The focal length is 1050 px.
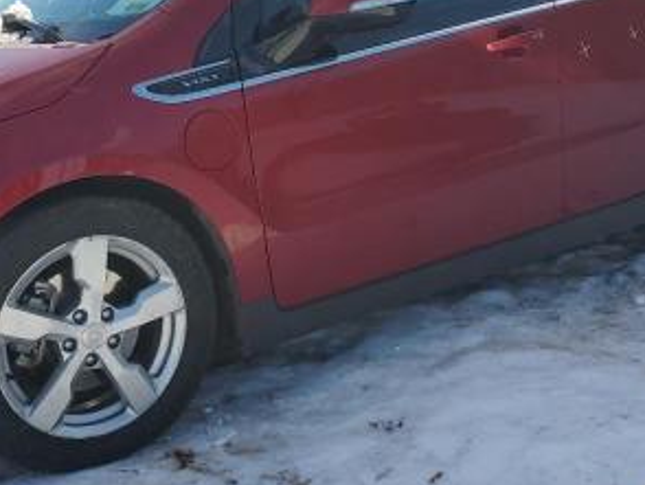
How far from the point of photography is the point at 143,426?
2.94 meters

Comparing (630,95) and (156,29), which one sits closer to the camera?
(156,29)

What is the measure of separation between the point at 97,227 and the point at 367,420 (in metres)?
0.95

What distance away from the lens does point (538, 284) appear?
4.01 meters

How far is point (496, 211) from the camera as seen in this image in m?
3.46

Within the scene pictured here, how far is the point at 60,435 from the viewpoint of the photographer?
284 cm

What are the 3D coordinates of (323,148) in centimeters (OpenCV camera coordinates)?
(0, -28, 305)

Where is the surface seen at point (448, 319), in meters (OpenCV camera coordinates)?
(0.44, 0.26, 3.73)

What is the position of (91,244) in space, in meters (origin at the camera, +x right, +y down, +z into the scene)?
(-0.61, 0.01, 2.76)

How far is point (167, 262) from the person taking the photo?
9.40 ft

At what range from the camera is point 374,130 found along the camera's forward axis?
313cm

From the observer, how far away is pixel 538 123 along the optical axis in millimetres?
3481

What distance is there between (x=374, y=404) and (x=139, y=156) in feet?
3.32

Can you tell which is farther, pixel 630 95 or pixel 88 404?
pixel 630 95

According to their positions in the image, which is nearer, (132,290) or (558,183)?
(132,290)

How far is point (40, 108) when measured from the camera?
2.71 metres

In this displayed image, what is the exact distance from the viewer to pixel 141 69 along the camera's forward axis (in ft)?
9.33

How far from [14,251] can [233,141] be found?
67cm

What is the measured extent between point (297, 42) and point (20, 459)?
1.38 metres

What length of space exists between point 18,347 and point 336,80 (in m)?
1.17

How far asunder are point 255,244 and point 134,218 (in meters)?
0.38
